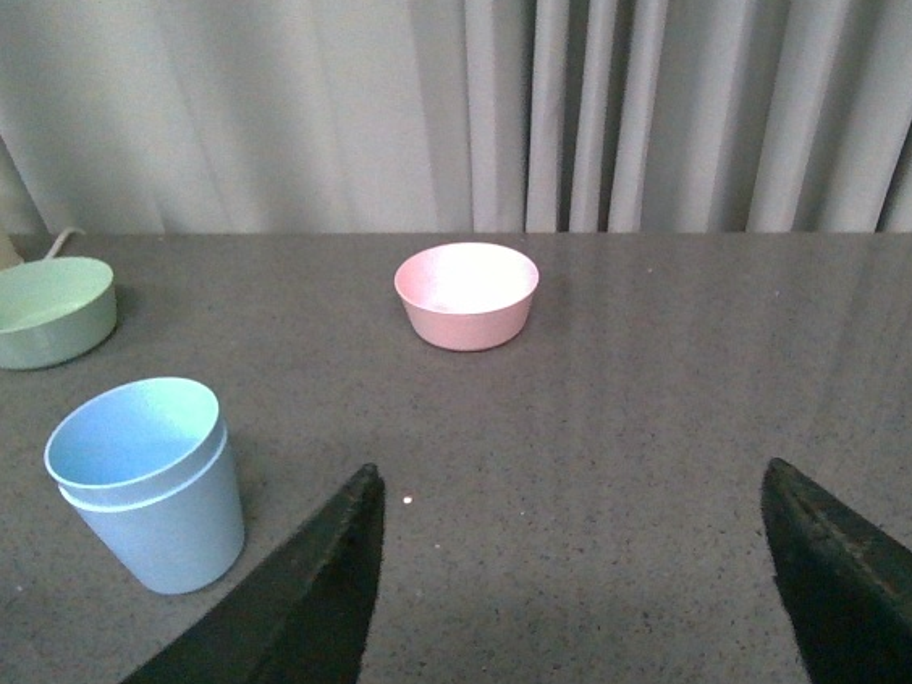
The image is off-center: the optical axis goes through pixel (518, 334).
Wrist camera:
so where's the cup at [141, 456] relative to the camera? x, y, z please, in m, axes x right, y down, z forward. -0.206, 0.067, 0.349
